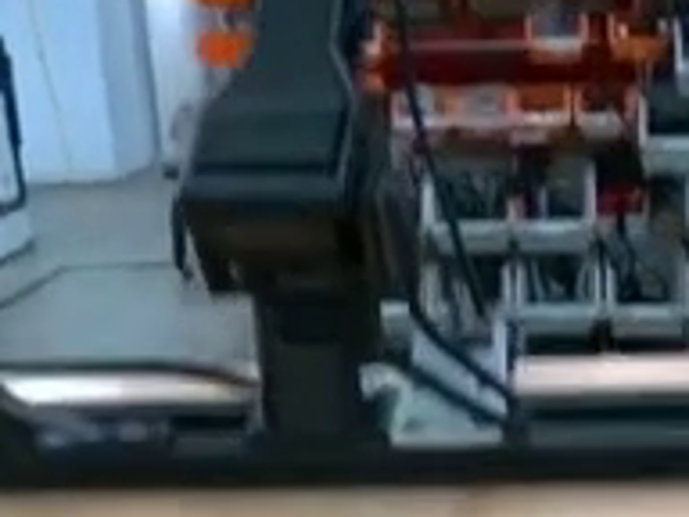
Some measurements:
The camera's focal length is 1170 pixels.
Operator: Need depth of point x=479, y=181 from the camera. In m, please.
Robot: About 2.14 m.
Operator: Give me the direct distance from point x=529, y=192 to point x=536, y=62. In m, please.
Robot: About 0.23 m.
Operator: What's the depth to point x=529, y=23 (m)?
Robot: About 2.07 m.
Operator: Range to point x=536, y=62 (m)?
Robot: About 2.10 m.
Operator: Is point x=529, y=192 farther from the camera than point x=195, y=429, or is it the other way around?
Robot: Point x=529, y=192.
